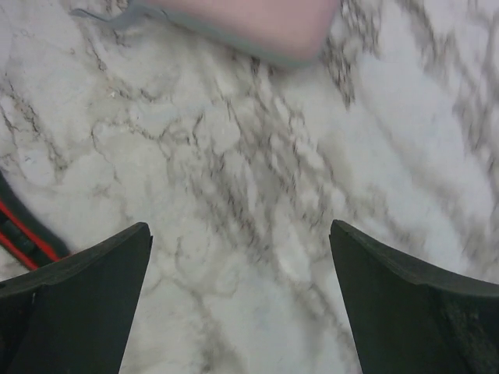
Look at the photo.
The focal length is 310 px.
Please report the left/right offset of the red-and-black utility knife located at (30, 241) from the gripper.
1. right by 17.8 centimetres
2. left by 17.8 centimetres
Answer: 2
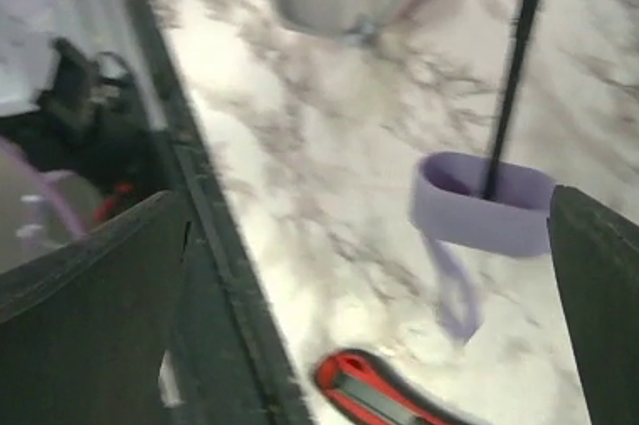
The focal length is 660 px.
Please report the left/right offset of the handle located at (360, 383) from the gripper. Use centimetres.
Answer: Left by 1.4 centimetres
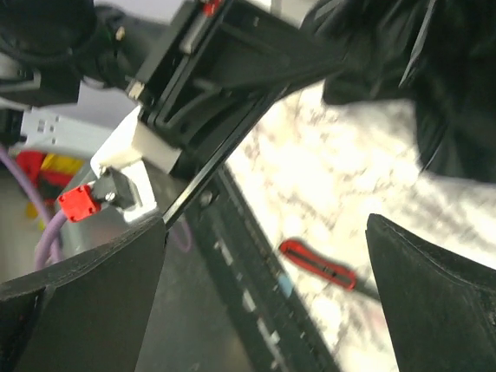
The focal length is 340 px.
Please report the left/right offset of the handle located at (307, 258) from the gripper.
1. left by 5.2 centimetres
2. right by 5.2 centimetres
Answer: 2
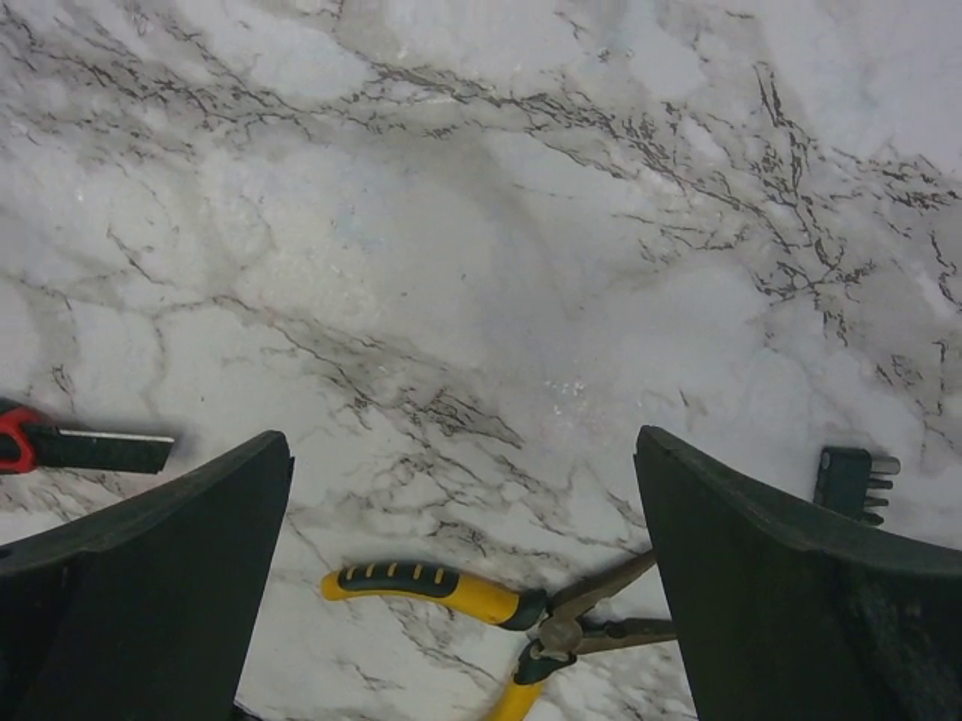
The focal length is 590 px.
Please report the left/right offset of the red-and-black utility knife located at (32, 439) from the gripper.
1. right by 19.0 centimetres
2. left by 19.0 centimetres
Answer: 2
